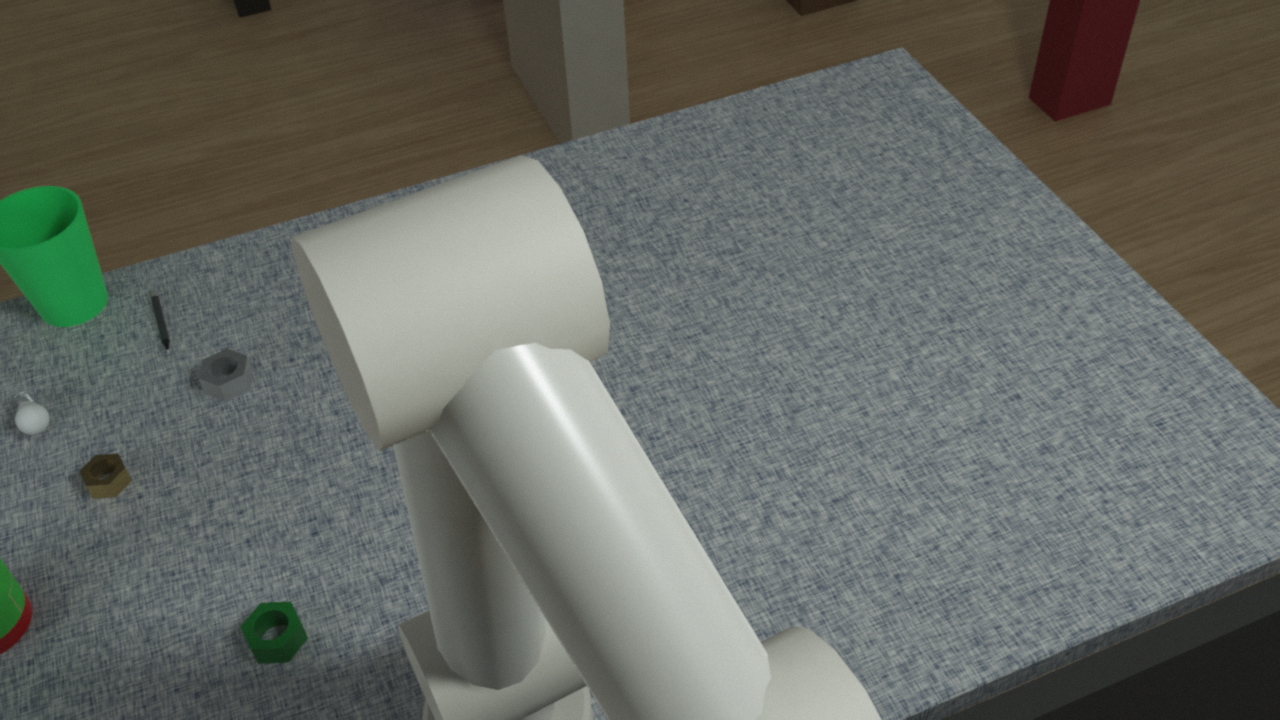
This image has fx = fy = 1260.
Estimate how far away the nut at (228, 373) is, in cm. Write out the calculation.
Actual size: about 4.3 cm
Edge pixels: (202, 386), (250, 364)
Apparent size = sqrt((250 - 202)^2 + (386 - 364)^2) = 53 px
Distance = focal length * actual size / apparent size = 1260 * 4.3 / 53 = 102.2 cm
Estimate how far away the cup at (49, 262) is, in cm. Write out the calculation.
Actual size: about 12.7 cm
Edge pixels: (28, 188), (67, 326)
Apparent size = sqrt((67 - 28)^2 + (326 - 188)^2) = 143 px
Distance = focal length * actual size / apparent size = 1260 * 12.7 / 143 = 111.9 cm
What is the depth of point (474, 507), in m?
0.555
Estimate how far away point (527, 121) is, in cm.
291.8
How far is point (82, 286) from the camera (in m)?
1.132
